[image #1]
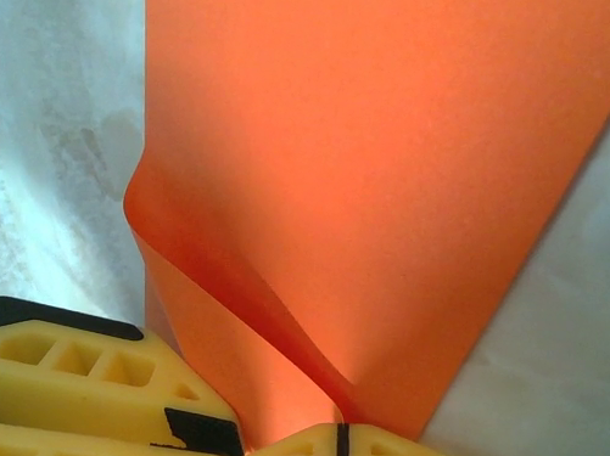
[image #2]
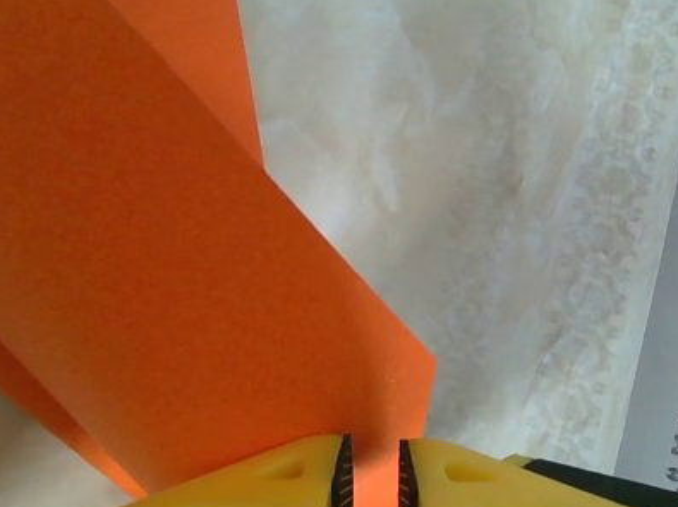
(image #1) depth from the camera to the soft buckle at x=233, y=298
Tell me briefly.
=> Somewhere near 4.5in.
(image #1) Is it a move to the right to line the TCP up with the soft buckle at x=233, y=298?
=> no
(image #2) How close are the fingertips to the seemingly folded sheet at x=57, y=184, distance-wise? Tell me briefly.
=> About 2.2in straight-line.
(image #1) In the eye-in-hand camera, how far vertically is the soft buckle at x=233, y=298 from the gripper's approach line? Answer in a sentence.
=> Nudge it 0.6in up.
